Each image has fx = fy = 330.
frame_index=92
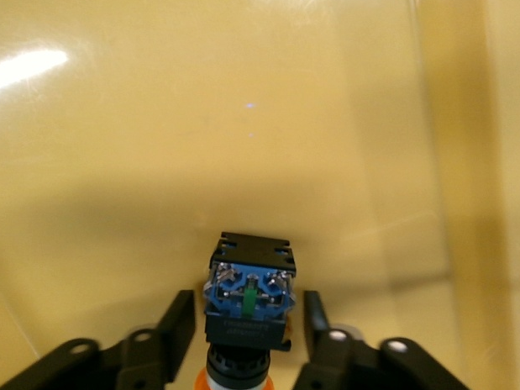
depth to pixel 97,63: 130 mm
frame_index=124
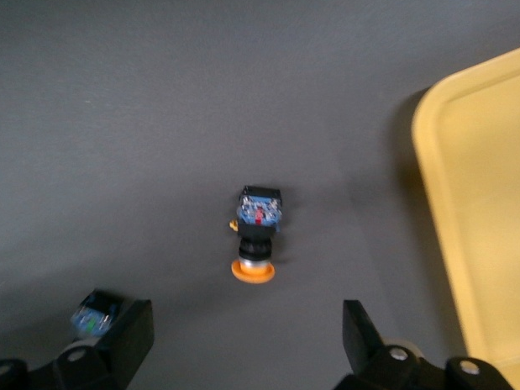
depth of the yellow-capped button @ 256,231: 270 mm
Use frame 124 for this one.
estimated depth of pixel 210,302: 328 mm
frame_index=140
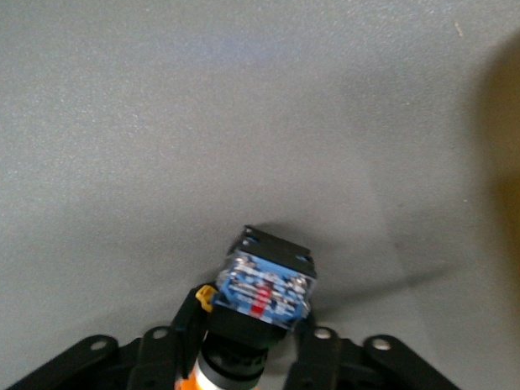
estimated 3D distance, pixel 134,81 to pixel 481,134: 145 mm
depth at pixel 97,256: 154 mm
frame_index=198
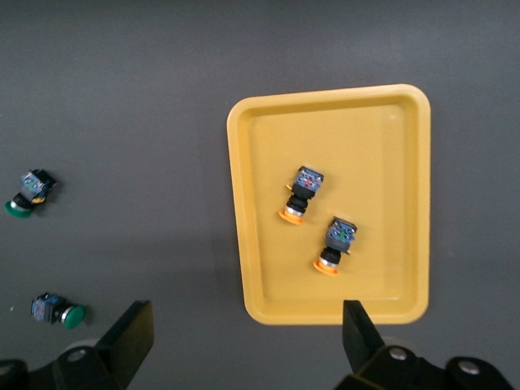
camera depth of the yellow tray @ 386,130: 444 mm
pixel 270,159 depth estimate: 474 mm
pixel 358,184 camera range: 464 mm
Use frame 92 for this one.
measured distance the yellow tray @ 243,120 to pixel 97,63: 62 mm
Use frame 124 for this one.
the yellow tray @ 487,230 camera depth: 287 mm
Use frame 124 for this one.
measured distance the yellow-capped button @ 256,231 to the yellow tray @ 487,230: 207 mm
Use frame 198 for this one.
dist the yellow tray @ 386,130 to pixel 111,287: 509 mm
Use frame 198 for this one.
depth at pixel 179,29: 461 mm
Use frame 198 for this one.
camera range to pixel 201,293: 533 mm
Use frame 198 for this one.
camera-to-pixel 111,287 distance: 556 mm
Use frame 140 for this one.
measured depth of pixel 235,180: 142 mm
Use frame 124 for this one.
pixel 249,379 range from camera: 358 mm
